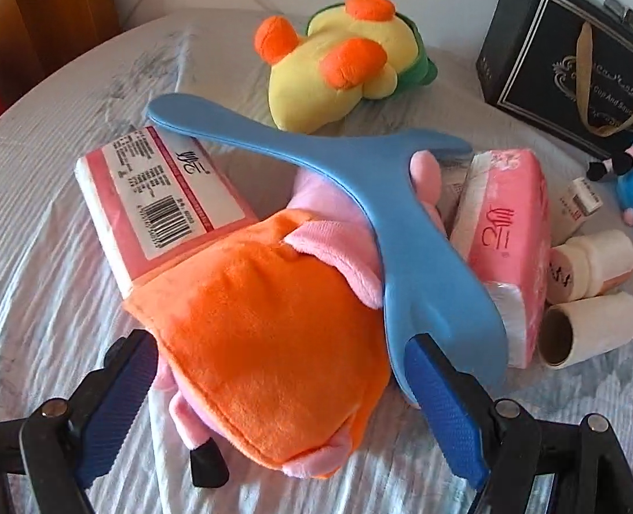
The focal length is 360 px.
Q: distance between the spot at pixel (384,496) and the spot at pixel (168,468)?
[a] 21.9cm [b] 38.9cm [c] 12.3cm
[c] 12.3cm
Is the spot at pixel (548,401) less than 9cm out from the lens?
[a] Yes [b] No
[b] No
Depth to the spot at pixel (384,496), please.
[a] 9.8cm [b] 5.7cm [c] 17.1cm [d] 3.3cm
[c] 17.1cm
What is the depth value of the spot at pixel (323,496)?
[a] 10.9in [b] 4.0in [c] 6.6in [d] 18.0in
[c] 6.6in
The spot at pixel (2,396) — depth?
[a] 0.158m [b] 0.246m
[a] 0.158m
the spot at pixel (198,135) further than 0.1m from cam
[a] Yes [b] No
[a] Yes
